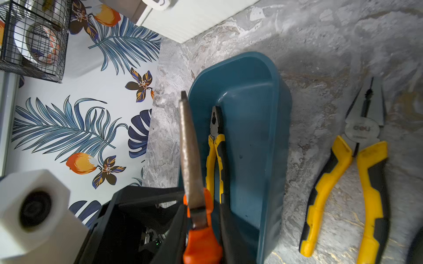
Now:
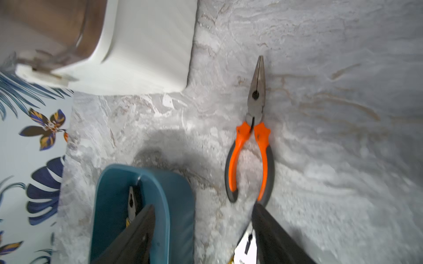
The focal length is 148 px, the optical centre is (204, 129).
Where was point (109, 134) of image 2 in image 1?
[189, 75]
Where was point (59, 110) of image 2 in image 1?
[148, 71]
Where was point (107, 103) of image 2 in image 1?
[188, 49]
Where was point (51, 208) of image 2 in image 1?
[142, 148]
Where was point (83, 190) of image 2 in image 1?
[166, 129]
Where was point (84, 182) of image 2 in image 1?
[167, 122]
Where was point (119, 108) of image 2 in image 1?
[200, 47]
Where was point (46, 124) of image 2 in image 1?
[140, 82]
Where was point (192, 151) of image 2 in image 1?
[289, 52]
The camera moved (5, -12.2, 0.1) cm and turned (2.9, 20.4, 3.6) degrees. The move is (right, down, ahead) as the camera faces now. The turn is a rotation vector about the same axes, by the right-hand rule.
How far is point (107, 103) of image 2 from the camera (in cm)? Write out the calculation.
Match in image 1: (188, 49)
Lens distortion: small, but non-square pixels can throw off triangulation
Estimated depth: about 38.0 cm
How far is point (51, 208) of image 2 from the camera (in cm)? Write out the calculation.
Match in image 1: (142, 148)
Lens distortion: small, but non-square pixels can throw off triangulation
Estimated depth: about 51.2 cm
